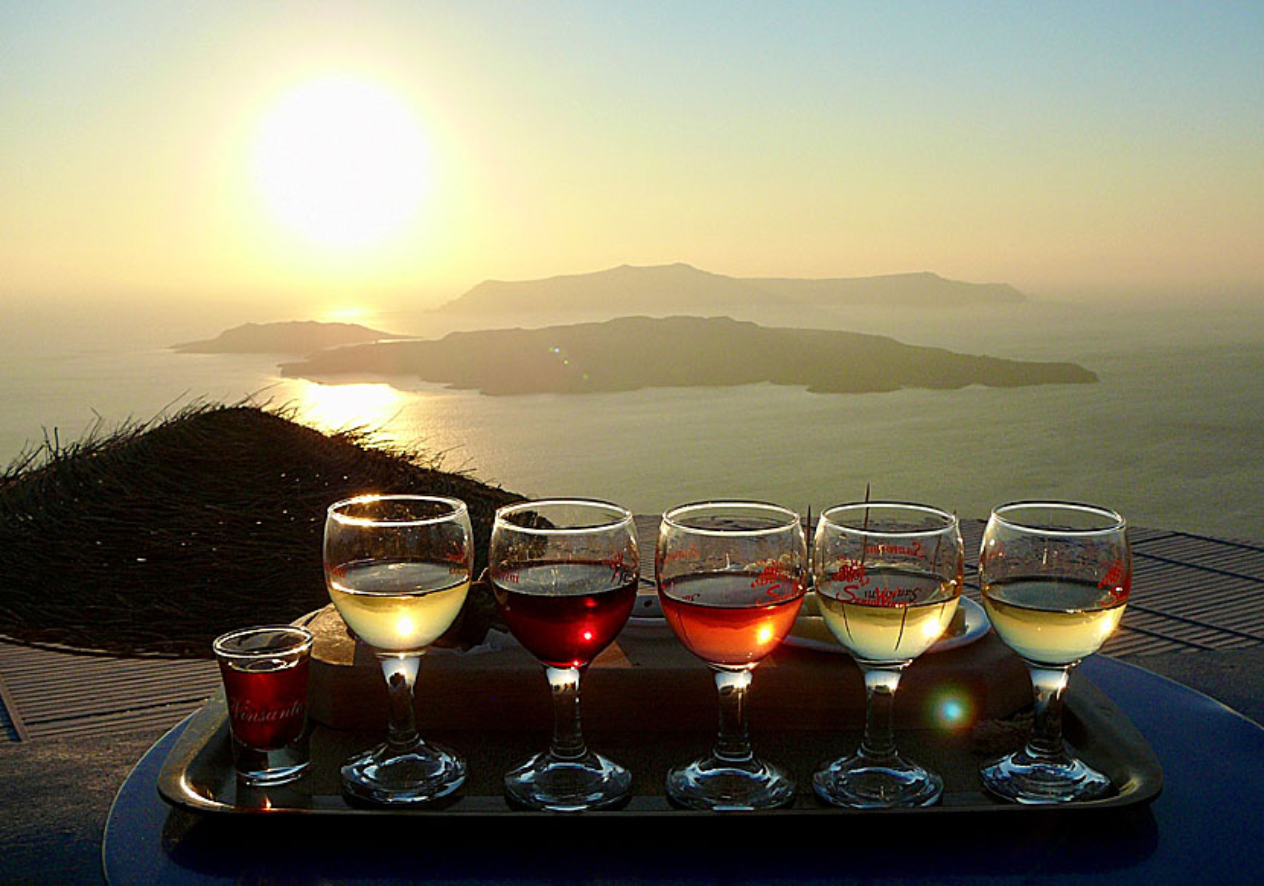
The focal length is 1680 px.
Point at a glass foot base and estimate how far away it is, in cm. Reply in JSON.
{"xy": [730, 784], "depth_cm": 74.1}
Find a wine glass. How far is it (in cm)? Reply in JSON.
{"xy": [398, 620], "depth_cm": 76.5}
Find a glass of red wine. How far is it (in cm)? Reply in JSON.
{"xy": [564, 631], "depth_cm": 74.6}
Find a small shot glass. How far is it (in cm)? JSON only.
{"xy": [267, 701], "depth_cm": 76.3}
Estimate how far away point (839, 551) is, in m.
0.750
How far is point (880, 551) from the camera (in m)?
0.736
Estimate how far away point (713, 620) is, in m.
0.733
